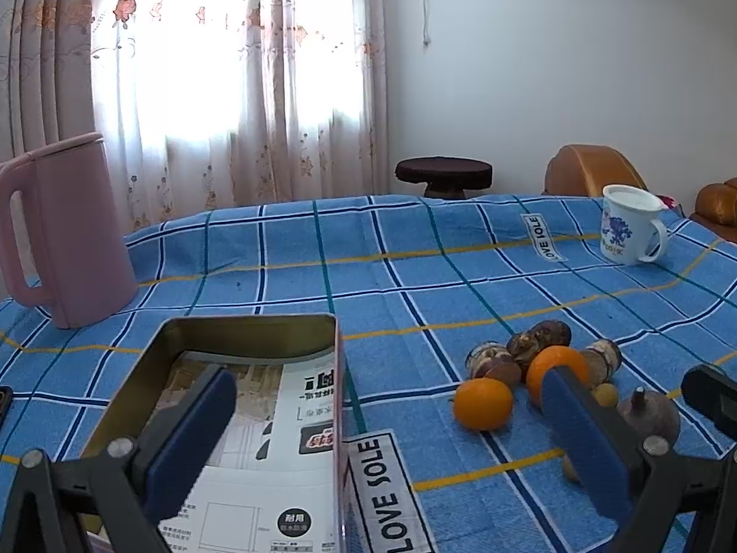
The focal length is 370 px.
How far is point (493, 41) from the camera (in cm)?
213.2
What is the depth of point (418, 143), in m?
2.590
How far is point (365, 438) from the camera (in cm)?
21.9
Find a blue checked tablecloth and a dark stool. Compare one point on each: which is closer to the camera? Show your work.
Blue checked tablecloth: at (398, 274), depth ≈ 43.5 cm
Dark stool: at (445, 170), depth ≈ 208.1 cm
Depths: 43.5 < 208.1
Closer: blue checked tablecloth
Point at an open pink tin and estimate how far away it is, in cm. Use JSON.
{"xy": [252, 430], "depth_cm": 21.8}
